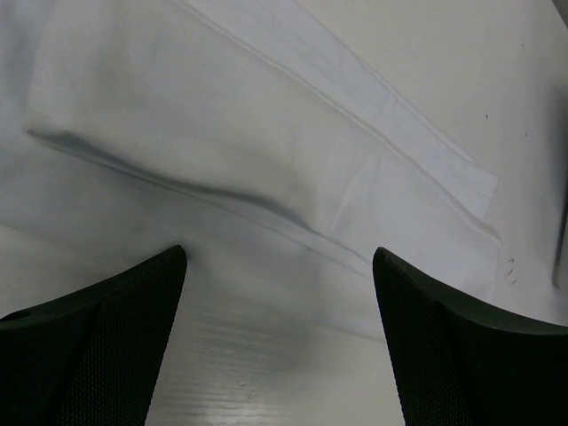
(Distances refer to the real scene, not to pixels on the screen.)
(1) Please give distance of point 442,157 from point 554,147.
Solution: about 217 mm
(2) Point 324,27: how much farther than point 202,188?
Solution: about 37 mm
(3) What's the depth to point 554,147?
Solution: about 387 mm
(4) Which one's nearer, point 442,157 or point 173,77?
Solution: point 173,77
(5) what is distance of point 416,195 to the camera
Solution: about 250 mm
